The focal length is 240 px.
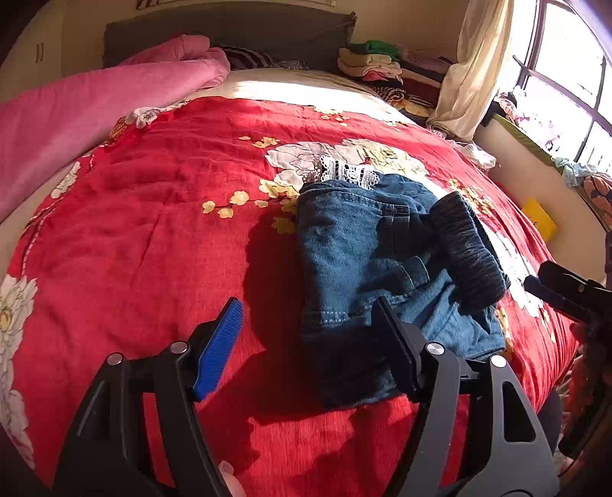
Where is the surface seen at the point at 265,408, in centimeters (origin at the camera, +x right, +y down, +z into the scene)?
(-2.4, 9.6, 11.2)

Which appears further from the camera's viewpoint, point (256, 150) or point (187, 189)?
point (256, 150)

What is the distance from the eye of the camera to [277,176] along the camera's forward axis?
0.268 metres

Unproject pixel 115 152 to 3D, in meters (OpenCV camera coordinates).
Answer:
(-0.313, -0.150, 0.272)

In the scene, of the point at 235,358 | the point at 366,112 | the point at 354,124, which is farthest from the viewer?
the point at 366,112

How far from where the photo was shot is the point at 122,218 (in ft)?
0.610

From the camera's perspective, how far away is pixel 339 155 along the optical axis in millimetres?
332

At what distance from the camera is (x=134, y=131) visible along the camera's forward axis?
1.041 feet

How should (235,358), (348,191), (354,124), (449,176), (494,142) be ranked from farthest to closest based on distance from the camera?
(494,142) > (354,124) > (449,176) > (348,191) > (235,358)

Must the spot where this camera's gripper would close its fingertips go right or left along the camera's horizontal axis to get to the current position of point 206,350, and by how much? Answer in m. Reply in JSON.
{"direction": "left", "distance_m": 0.034}

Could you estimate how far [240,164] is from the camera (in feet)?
0.867

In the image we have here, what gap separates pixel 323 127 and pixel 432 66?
67.74 inches

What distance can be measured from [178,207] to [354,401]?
220mm

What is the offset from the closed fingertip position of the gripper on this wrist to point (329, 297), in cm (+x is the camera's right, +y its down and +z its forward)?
(1.4, -0.4, 0.2)

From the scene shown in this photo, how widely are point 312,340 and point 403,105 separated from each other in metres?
1.721

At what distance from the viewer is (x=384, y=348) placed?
89 millimetres

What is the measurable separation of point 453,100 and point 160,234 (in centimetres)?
189.5

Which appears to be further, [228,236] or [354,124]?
[354,124]

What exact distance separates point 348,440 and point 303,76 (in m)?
1.435

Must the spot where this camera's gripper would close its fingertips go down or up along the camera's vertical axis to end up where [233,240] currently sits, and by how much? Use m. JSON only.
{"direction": "up", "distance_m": 0.038}

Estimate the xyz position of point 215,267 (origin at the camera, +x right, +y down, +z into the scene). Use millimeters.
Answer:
(-70, 19, 174)

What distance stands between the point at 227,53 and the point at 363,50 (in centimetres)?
95.9

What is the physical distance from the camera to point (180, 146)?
28.7cm

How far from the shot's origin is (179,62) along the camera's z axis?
514 mm

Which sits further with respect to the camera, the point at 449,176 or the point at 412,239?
the point at 449,176

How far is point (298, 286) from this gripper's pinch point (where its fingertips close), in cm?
4.5

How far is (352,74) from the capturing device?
138.8 cm
